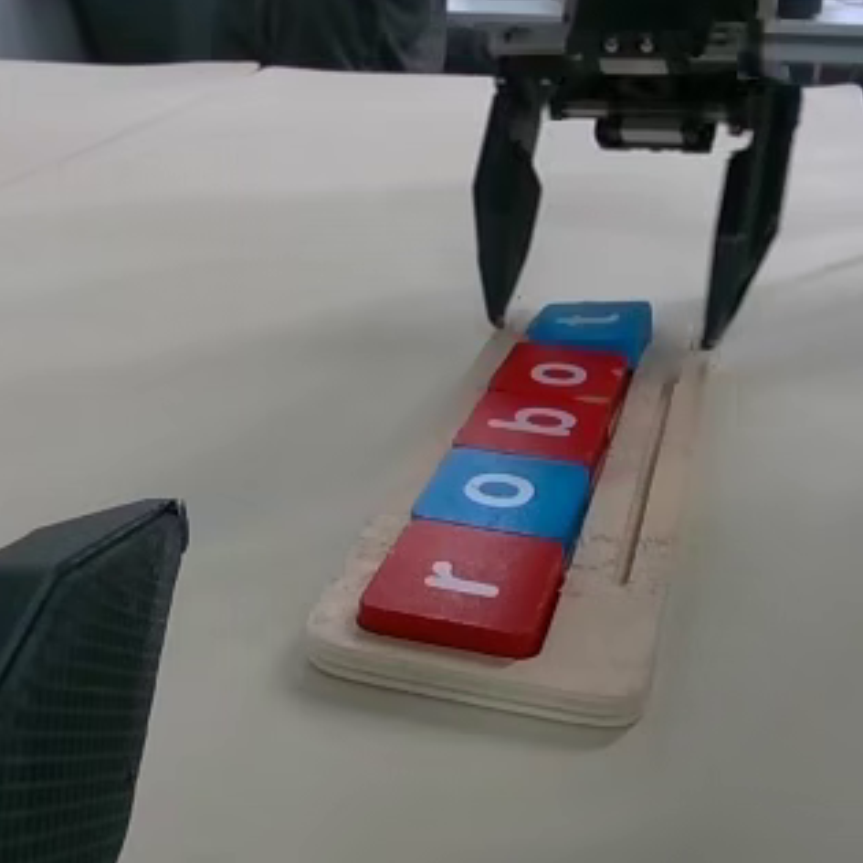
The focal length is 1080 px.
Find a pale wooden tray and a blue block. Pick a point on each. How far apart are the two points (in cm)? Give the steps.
Pale wooden tray: pixel (587, 678), depth: about 17.5 cm
Blue block: pixel (489, 491), depth: about 21.8 cm
Difference in the image plane: about 3.3 cm
Depth difference = 21.8 - 17.5 = 4.3 cm
Total distance = sqrt(difference in the image plane^2 + depth difference^2) = sqrt(3.3^2 + 4.3^2) = 5.4 cm
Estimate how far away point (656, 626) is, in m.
0.188
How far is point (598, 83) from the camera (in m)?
0.295
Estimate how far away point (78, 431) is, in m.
0.263
